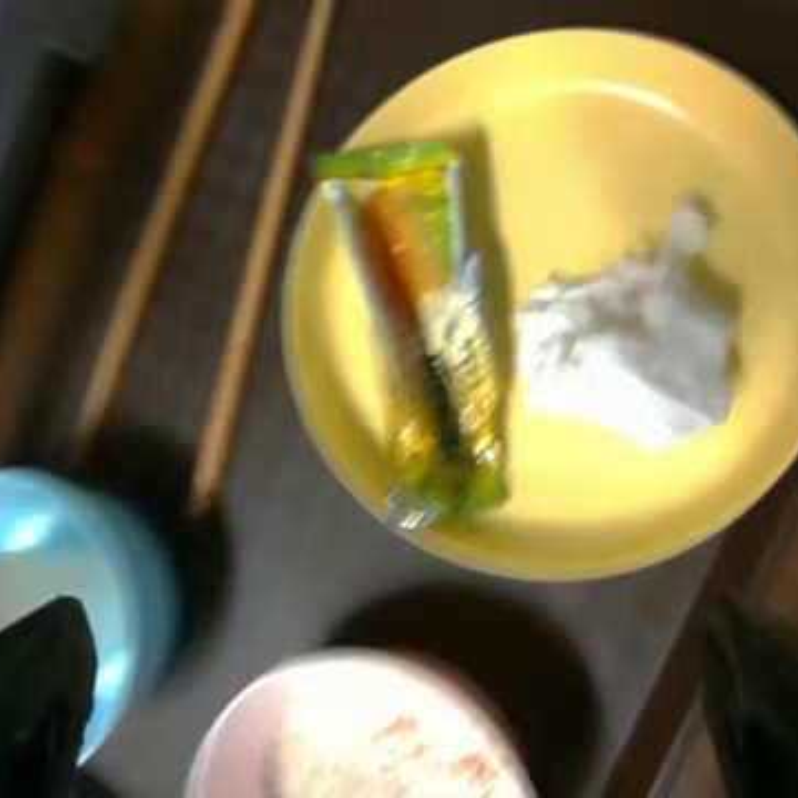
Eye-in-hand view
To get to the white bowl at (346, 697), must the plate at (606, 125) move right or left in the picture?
left
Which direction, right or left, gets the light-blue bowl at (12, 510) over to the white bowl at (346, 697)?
right
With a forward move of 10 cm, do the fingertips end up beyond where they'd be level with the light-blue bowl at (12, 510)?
no
